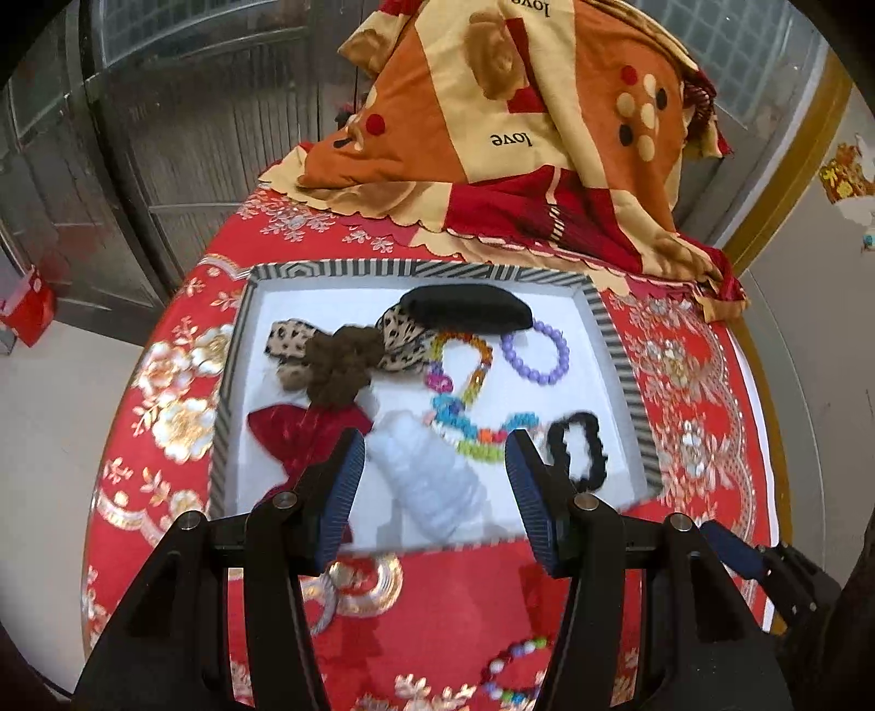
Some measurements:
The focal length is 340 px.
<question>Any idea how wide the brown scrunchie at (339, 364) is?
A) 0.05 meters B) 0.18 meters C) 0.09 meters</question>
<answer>A</answer>
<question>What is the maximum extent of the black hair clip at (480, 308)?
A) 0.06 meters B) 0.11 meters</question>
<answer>B</answer>
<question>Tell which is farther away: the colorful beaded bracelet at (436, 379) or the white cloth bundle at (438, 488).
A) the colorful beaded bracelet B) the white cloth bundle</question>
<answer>A</answer>
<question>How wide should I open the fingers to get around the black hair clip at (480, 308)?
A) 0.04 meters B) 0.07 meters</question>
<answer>A</answer>
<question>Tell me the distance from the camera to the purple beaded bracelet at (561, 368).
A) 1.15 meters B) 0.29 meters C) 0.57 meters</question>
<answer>B</answer>
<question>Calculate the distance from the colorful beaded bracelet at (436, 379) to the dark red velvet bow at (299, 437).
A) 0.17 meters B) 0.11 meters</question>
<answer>B</answer>
